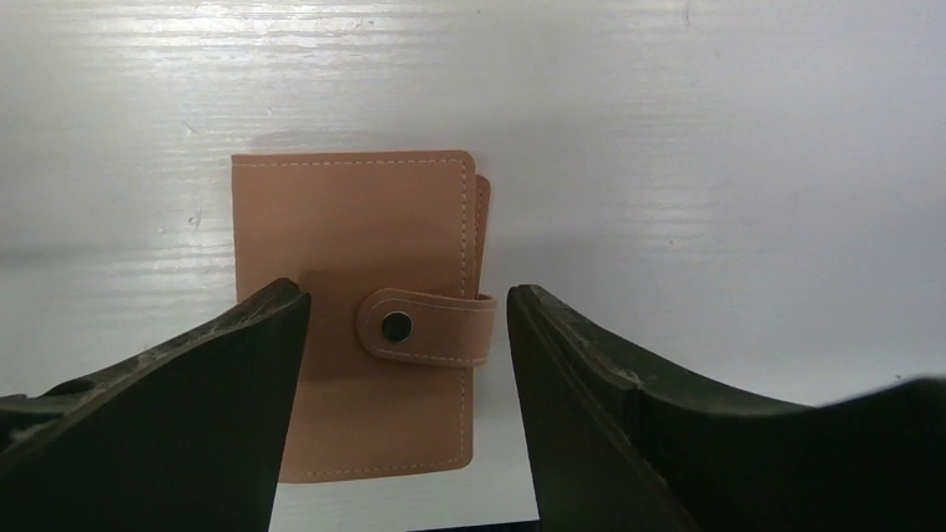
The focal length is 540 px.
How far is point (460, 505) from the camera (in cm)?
20.7
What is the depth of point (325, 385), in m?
0.170
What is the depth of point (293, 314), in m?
0.136
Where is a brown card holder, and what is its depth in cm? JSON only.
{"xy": [358, 223], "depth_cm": 16.2}
